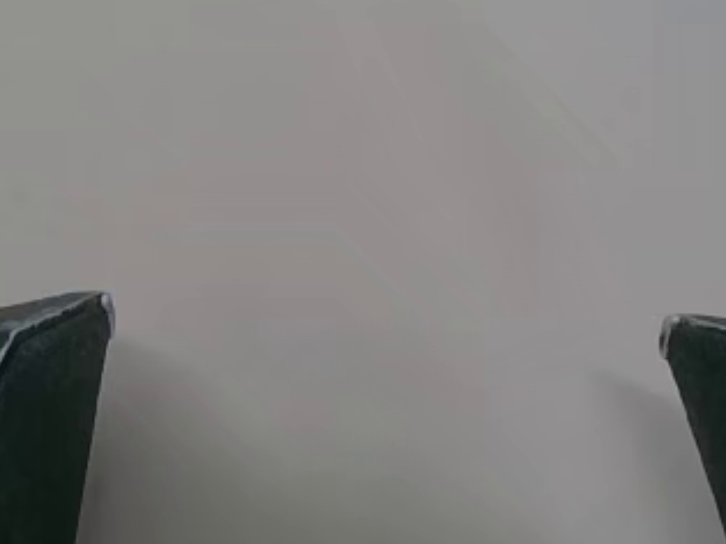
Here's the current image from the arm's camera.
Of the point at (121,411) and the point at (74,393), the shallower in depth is the point at (74,393).
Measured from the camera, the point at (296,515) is 105 millimeters away.
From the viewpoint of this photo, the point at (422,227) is 143 millimeters away.
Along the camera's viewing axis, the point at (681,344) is 99 millimeters out.
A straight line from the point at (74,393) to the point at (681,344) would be 63 millimeters long.
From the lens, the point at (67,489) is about 80 millimeters away.
